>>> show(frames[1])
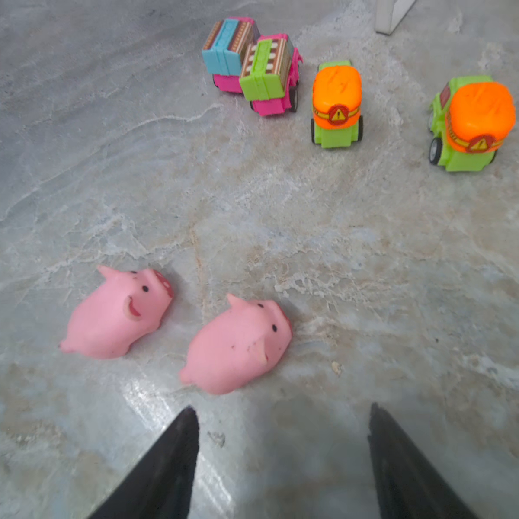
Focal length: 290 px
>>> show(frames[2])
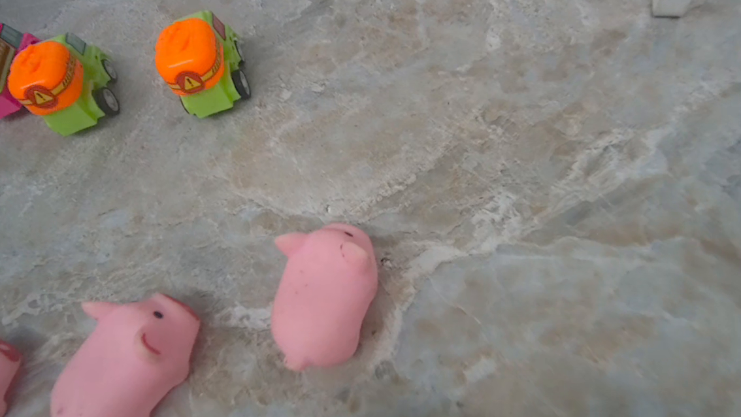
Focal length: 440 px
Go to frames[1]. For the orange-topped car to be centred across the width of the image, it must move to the left.
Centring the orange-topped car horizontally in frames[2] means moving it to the right.
